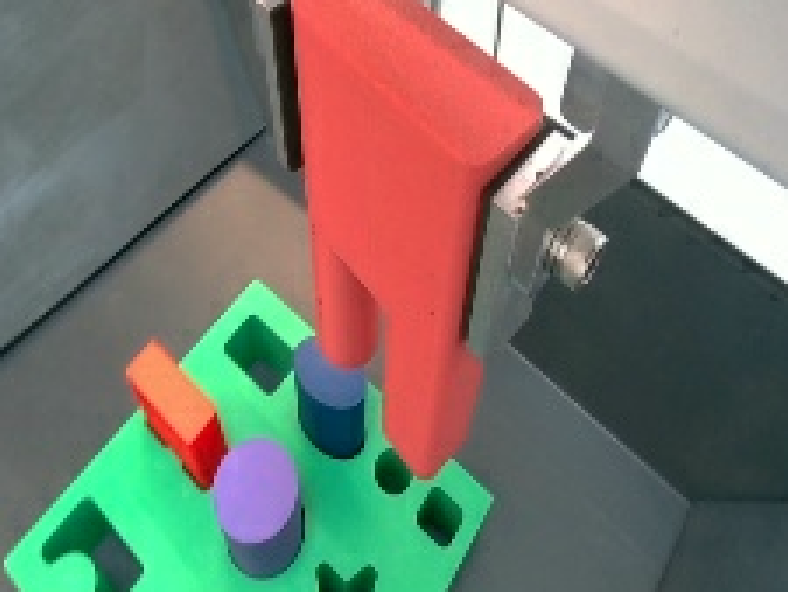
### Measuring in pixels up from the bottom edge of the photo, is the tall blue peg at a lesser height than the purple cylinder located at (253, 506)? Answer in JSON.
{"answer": "no"}

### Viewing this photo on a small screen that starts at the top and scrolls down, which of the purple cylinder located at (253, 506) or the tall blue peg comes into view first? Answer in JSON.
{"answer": "the tall blue peg"}

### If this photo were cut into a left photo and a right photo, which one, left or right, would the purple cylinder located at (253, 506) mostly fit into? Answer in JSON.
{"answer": "left"}

